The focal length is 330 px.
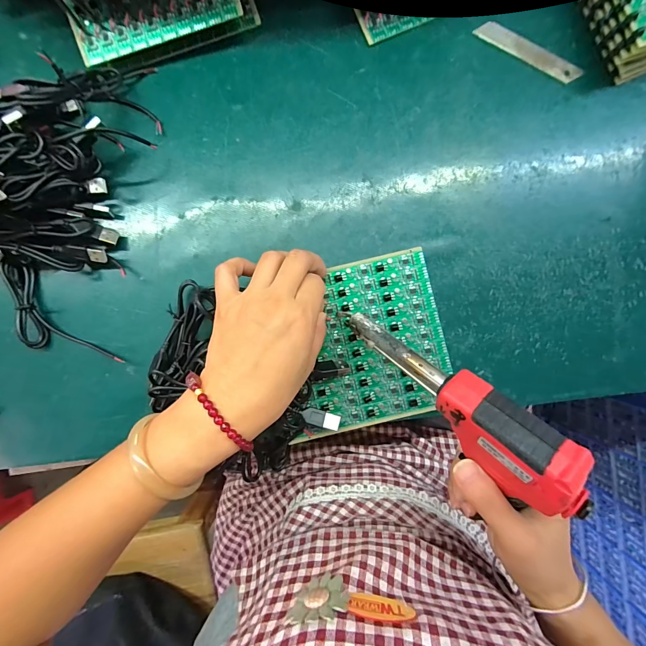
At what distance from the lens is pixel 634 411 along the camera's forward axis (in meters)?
0.702

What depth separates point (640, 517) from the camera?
71.3 centimetres

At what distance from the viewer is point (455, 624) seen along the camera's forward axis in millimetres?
191

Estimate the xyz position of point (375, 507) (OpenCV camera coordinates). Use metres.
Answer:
(0.048, 0.170, 0.307)

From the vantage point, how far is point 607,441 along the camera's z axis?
30.22 inches

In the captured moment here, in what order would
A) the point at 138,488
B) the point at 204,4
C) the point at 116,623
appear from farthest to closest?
the point at 116,623 → the point at 204,4 → the point at 138,488

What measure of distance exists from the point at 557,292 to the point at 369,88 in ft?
0.815

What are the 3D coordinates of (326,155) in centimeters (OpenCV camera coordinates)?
(0.3, -15.1, 30.0)

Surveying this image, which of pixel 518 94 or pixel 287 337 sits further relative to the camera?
pixel 518 94

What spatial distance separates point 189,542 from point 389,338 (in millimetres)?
489

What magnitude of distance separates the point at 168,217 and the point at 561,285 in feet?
1.173

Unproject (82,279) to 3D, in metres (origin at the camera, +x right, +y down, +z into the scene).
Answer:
(-0.218, -0.040, 0.302)

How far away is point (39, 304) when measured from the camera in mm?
296

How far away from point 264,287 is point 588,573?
3.886 feet

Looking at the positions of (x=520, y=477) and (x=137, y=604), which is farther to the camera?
(x=137, y=604)

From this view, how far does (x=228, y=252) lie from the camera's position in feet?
0.968

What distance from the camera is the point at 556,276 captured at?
29.7 cm

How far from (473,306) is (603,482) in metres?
0.841

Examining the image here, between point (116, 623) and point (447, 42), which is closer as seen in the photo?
point (447, 42)

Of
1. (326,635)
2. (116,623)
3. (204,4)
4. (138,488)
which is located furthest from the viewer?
(116,623)

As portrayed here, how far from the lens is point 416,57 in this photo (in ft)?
0.981

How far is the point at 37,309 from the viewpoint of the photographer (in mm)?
295

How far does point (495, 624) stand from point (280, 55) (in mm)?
456
